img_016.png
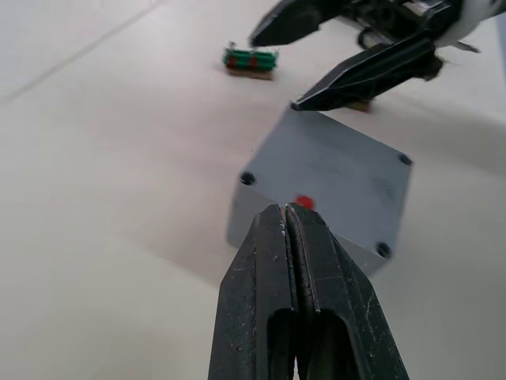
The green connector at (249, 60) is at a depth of 243 millimetres.
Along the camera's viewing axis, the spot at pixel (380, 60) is 151 millimetres out.
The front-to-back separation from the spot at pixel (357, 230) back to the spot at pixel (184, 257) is 25 millimetres.
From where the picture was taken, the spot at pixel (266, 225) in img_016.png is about 79 millimetres away.
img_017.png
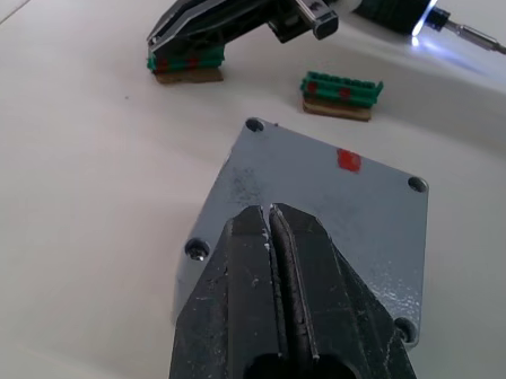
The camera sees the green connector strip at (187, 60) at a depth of 238 millimetres.
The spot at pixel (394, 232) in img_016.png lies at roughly 134 millimetres from the camera.
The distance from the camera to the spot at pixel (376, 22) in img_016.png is 168 millimetres.
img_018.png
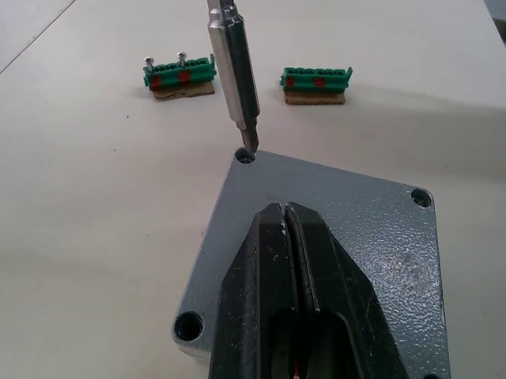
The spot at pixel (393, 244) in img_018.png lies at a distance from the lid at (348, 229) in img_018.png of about 15 millimetres.
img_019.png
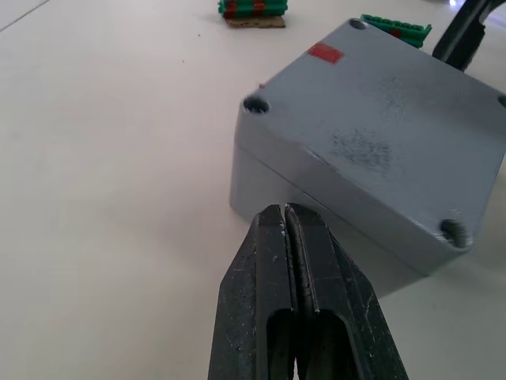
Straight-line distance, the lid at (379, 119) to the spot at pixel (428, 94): 27 millimetres.
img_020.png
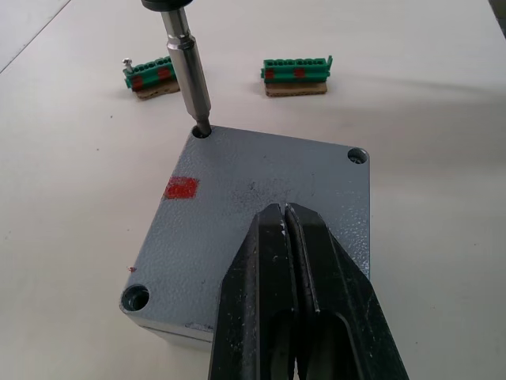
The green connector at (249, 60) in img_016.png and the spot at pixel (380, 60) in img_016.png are 119 millimetres apart.
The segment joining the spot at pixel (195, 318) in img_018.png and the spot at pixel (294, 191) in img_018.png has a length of 53 millimetres.
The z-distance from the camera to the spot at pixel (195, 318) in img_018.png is 84 millimetres.
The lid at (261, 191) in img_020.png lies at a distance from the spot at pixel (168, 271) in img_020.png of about 39 millimetres.
